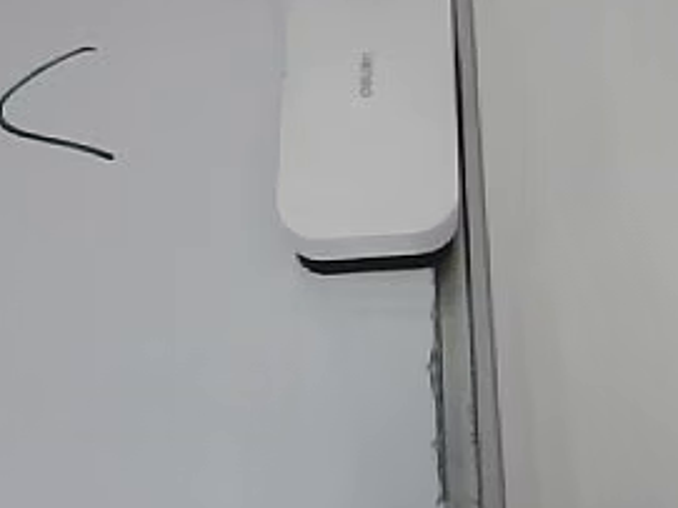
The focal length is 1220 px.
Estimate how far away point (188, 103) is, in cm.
48.1
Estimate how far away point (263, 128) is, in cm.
46.9
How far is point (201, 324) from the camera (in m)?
0.415
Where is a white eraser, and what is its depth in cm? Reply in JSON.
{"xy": [371, 183], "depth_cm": 42.5}
